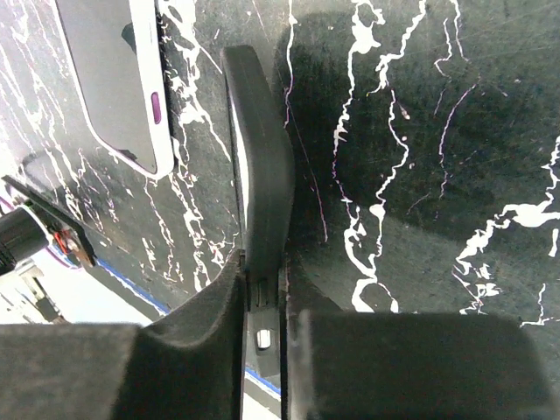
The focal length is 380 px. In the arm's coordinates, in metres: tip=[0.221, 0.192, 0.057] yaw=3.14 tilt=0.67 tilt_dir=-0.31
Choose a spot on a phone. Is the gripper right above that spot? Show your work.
Phone: pixel (109, 26)
Where the gripper would land: (327, 202)
Gap right in the picture ≈ -0.121 m
Gap up in the picture ≈ 0.062 m
Picture right, in the arm's axes = (cos(yaw), sin(yaw)) = (cos(3.14), sin(3.14)) = (-1.000, 0.002)
Picture up, in the arm's axes = (-sin(yaw), cos(yaw)) = (-0.002, -1.000)
Move = gap right × picture right + gap up × picture up = -0.121 × (-1.000, 0.002) + 0.062 × (-0.002, -1.000) = (0.121, -0.062) m
New position = tip + move = (0.221, 0.192) + (0.121, -0.062) = (0.342, 0.130) m
Length of the move = √(0.121² + (-0.062)²) = 0.136 m
Lined up (within 0.02 m)? 0.136 ≥ 0.02, so no
